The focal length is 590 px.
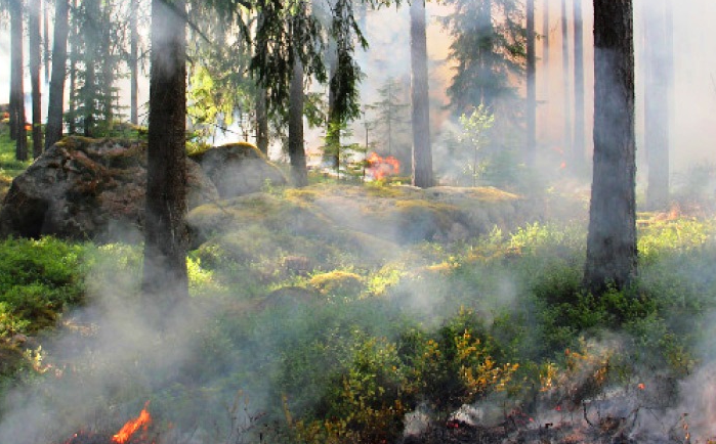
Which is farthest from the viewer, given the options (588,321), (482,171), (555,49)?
(555,49)

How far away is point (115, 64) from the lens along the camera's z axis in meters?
8.66

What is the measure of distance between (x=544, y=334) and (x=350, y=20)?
4.75 meters

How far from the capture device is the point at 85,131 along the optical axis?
20811 mm

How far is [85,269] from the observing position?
9.46 meters

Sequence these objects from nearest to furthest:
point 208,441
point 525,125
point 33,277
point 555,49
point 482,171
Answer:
point 208,441 → point 33,277 → point 482,171 → point 525,125 → point 555,49

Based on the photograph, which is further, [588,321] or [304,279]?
[304,279]

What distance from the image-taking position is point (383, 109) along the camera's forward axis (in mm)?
35389

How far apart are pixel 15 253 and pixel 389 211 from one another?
720 cm

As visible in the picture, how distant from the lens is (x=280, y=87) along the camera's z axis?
7.97 meters

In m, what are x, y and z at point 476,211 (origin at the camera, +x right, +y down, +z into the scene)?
(2.68, -0.24, 13.59)

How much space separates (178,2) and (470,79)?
2043cm

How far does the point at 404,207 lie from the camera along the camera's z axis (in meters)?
13.0

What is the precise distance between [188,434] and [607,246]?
5.62 m

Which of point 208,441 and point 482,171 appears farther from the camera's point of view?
point 482,171

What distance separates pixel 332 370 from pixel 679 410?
10.5 ft

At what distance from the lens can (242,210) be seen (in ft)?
40.5

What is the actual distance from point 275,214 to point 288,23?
5015mm

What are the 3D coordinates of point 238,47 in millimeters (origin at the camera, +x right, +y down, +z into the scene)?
(-1893, -2752, 9292)

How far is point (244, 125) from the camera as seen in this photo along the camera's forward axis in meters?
15.1

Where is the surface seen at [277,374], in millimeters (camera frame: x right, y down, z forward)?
(-838, 1581, 6100)

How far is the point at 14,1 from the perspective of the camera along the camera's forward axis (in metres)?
10.6

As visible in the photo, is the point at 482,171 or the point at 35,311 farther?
the point at 482,171
